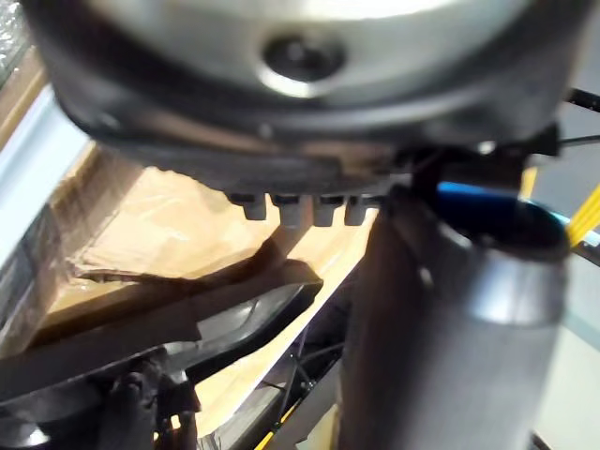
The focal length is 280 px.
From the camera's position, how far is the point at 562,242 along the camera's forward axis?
0.160 ft

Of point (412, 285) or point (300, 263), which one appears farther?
point (300, 263)

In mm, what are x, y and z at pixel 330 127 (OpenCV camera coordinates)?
(3, -20, 50)

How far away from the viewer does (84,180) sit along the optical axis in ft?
0.442

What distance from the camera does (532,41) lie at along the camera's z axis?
1.58 inches

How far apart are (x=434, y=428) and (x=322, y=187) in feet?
0.183

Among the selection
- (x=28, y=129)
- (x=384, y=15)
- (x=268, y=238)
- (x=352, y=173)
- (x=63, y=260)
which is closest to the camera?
(x=384, y=15)

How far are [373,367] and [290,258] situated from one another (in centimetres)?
18.4

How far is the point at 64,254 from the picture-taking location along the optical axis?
0.478ft

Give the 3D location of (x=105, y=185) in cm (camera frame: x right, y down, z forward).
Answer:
(-10.1, -2.7, 13.6)

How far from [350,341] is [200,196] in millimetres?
129

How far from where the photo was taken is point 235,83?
46 mm

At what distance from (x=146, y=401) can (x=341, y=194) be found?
0.648 ft

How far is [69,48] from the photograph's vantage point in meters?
0.042

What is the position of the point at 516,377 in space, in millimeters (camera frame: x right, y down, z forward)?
(36, 24, 50)

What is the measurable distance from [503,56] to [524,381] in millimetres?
54

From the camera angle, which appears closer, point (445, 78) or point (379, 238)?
point (445, 78)

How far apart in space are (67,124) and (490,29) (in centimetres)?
16.1

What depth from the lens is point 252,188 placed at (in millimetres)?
74

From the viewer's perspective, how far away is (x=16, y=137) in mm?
122

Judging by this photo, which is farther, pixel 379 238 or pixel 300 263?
pixel 300 263

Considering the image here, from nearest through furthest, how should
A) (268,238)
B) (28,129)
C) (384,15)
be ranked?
(384,15), (28,129), (268,238)

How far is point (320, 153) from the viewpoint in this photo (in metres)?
0.055
